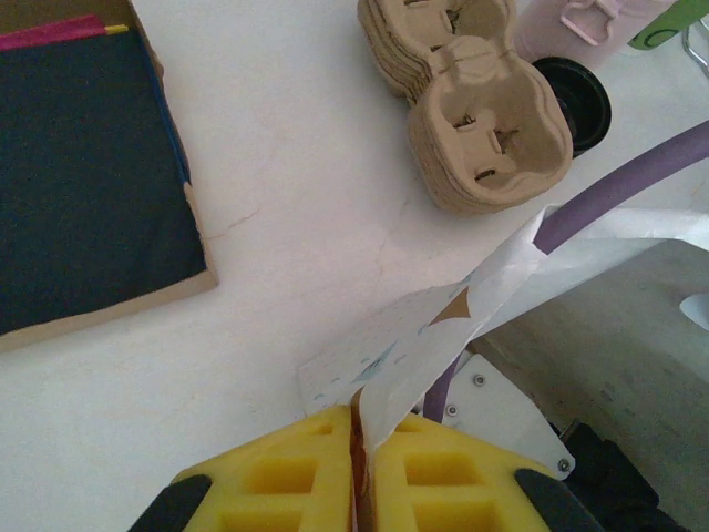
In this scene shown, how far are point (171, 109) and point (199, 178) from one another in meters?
0.062

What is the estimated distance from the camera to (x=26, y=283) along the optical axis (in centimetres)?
28.0

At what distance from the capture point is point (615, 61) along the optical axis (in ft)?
1.488

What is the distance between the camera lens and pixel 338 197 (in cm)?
35.6

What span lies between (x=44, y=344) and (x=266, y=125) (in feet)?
0.739

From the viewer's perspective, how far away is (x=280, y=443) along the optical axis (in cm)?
7.4

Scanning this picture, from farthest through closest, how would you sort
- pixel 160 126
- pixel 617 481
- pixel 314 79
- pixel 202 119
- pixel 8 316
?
pixel 314 79, pixel 202 119, pixel 160 126, pixel 8 316, pixel 617 481

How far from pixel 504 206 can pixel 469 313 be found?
9.98 inches

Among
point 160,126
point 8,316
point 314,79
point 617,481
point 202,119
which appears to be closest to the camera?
point 617,481

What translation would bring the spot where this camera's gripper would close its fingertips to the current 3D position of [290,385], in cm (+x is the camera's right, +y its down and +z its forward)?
(-4.9, 5.3, 22.6)

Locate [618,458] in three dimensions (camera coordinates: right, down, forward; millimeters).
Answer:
(135, 99, 221)

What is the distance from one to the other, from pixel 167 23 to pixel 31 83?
0.375 feet

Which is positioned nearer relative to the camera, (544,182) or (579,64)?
(544,182)

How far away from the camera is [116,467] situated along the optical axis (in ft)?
0.936

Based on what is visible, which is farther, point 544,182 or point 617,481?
point 544,182

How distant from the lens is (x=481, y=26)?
13.40 inches

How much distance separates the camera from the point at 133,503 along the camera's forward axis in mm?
283

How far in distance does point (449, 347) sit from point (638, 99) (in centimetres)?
50.3

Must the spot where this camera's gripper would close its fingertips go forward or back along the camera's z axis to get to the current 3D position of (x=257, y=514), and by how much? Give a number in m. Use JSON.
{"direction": "back", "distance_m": 0.035}

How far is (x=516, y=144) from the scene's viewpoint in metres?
0.345

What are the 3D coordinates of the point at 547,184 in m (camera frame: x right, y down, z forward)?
(0.138, -0.058, 0.310)

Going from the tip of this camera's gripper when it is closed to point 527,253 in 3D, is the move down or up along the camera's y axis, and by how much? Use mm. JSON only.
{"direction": "up", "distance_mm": 37}

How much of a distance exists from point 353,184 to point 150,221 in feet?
0.519

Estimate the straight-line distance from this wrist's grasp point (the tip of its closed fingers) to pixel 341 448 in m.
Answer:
0.023

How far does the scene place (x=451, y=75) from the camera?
1.027 ft

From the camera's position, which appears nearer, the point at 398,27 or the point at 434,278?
the point at 398,27

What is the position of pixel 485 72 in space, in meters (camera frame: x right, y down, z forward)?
(0.095, -0.140, 0.314)
